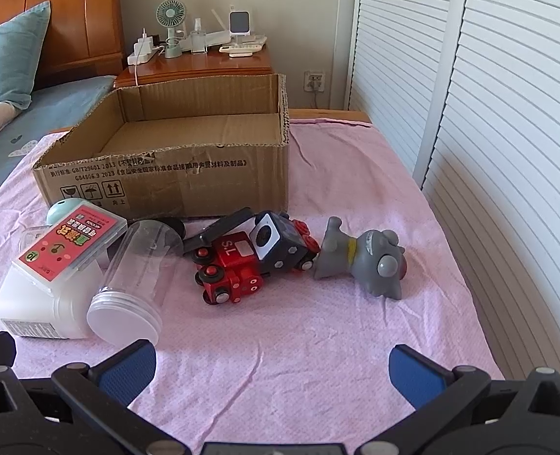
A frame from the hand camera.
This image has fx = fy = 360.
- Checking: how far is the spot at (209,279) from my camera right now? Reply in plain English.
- The depth is 25.6 centimetres.
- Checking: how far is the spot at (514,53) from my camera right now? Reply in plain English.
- The depth is 39.9 centimetres.
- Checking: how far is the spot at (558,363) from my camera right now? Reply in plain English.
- The depth is 33.8 centimetres.
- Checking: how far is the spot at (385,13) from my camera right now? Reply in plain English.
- The depth is 92.8 centimetres.
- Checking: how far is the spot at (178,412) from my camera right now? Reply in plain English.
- The depth is 20.2 centimetres.
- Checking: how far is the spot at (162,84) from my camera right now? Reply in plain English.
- The depth is 48.7 centimetres.
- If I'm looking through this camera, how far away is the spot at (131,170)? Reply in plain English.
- 30.4 centimetres.
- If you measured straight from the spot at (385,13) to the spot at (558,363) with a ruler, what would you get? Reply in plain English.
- That's roughly 101.0 centimetres.
